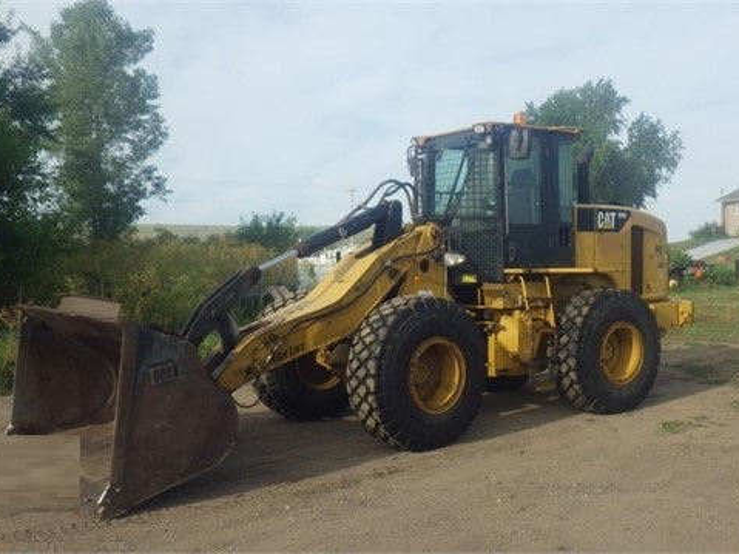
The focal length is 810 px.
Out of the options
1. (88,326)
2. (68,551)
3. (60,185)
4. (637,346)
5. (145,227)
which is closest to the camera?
(68,551)

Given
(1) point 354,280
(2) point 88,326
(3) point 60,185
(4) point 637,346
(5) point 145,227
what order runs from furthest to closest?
(5) point 145,227 → (3) point 60,185 → (4) point 637,346 → (1) point 354,280 → (2) point 88,326

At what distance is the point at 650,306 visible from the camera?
29.9 feet

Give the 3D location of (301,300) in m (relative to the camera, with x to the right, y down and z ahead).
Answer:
(-0.61, 0.21, 7.36)

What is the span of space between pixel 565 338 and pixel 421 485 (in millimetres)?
2750

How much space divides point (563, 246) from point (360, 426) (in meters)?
2.83

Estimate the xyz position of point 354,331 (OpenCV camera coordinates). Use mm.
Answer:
(-130, 458, 6894)

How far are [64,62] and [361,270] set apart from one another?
23.3m

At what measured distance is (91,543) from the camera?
4.55 meters

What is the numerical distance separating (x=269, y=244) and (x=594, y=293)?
53.9ft

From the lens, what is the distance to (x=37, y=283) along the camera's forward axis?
14844 millimetres

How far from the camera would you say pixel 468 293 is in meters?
7.96

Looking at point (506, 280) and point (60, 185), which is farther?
point (60, 185)

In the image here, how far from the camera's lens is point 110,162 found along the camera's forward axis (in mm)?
26981

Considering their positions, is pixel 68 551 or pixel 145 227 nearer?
pixel 68 551

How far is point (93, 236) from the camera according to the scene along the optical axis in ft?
71.7

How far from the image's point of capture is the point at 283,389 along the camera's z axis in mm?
7595

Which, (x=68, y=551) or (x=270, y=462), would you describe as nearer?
(x=68, y=551)

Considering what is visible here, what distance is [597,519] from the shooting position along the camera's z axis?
4873 mm

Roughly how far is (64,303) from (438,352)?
9.67 ft

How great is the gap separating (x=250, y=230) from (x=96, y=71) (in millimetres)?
8121

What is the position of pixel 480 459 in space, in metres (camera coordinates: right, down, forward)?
(0.87, 1.42, 6.31)

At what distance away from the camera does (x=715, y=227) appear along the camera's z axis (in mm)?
65724
